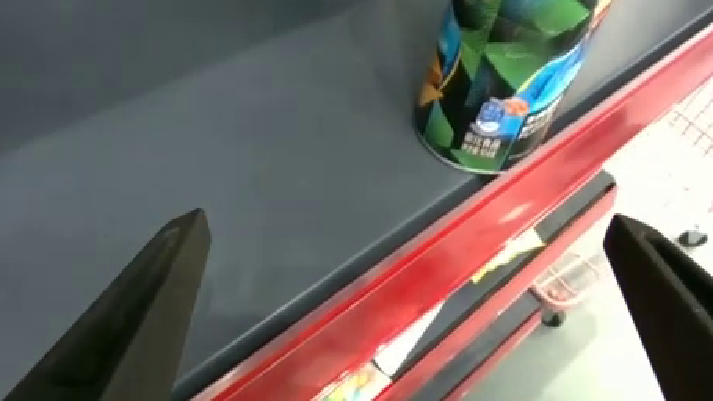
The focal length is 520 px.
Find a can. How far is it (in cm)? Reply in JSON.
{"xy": [527, 7], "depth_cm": 17.6}
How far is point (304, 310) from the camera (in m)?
0.20
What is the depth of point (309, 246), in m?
0.22
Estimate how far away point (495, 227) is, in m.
0.26
